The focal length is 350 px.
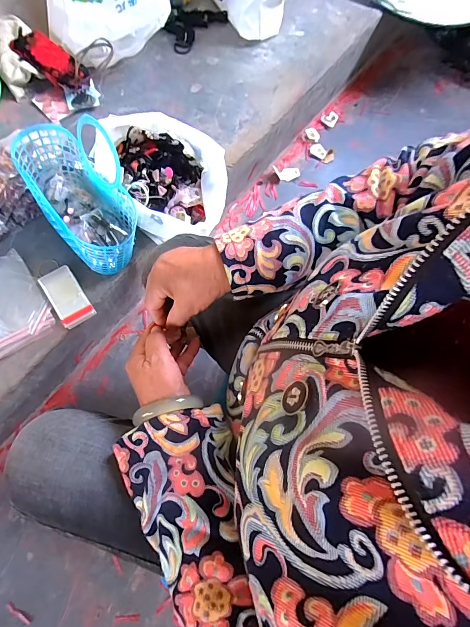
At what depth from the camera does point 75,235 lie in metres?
0.627

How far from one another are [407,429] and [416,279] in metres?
0.064

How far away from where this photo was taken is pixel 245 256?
343 mm

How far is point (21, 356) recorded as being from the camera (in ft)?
1.997

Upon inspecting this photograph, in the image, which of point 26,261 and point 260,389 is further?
point 26,261

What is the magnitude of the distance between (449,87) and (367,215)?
1.308 metres

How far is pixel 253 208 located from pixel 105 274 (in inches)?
20.41

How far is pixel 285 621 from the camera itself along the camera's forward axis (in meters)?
0.174

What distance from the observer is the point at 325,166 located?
1130 mm

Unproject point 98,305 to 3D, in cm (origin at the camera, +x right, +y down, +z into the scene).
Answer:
(-28.8, -1.5, 68.6)

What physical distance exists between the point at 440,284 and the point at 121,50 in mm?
1013

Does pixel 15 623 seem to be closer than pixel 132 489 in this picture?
No

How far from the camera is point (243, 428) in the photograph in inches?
10.92

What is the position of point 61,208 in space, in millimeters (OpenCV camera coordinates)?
(-345, -206, 649)

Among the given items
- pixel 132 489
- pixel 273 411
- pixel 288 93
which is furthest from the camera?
pixel 288 93

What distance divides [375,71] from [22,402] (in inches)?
58.46

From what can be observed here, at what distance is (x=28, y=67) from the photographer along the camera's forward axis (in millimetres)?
805

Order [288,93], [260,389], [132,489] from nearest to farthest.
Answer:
1. [260,389]
2. [132,489]
3. [288,93]

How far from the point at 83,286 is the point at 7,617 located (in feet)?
2.223

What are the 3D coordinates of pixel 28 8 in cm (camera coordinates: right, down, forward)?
(-56.1, -81.4, 89.7)

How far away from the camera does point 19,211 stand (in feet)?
2.237

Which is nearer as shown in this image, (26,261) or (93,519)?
(93,519)

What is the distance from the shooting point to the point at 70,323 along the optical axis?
2.115 feet
